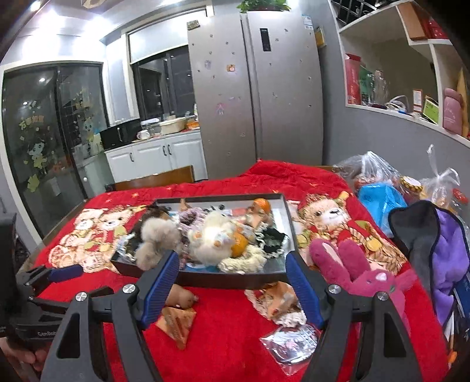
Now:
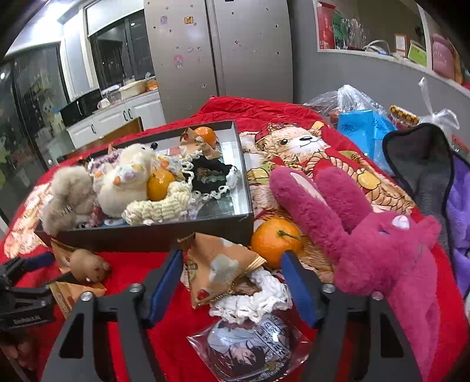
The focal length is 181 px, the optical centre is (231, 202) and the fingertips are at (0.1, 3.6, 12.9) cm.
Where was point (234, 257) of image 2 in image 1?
[292, 293]
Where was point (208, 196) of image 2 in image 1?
[270, 255]
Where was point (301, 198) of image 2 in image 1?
[328, 261]
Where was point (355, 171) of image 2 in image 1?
[365, 239]
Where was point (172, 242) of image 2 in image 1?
[249, 284]
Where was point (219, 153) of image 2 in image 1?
[272, 220]
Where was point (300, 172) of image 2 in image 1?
[328, 240]
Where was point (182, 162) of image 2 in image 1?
[256, 232]
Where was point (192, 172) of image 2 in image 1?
[263, 240]
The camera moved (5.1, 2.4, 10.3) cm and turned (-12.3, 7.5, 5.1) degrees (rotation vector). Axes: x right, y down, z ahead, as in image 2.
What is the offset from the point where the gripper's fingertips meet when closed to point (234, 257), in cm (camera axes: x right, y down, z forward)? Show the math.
Match in image 1: (292, 293)
Lens distortion: too large to triangulate
Depth: about 10.5 cm
Right of the camera = (x - centre x) * depth / focal length = (234 - 231) * 10.5 / 181 = 0.2 cm
Down from the camera = (y - centre y) * depth / focal length = (257 - 202) * 10.5 / 181 = 3.2 cm
From the fingertips = (right, down, depth) - fingertips = (0.2, 3.2, 10.5) - (0.1, 3.6, 12.9) = (0.1, -0.4, -2.4) cm
Would the fingertips close on that exact spot? maybe
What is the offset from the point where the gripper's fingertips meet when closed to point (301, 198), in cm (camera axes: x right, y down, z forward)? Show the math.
Match in image 1: (328, 261)
Lens distortion: too large to triangulate
Depth: about 14.0 cm
Right of the camera: about 5.8 cm
Down from the camera: about -0.4 cm
From the fingertips = (right, down, depth) - fingertips = (5.8, -0.4, 14.0) - (0.1, 3.6, 12.9) = (5.7, -4.0, 1.1) cm
Would the fingertips close on that exact spot? no
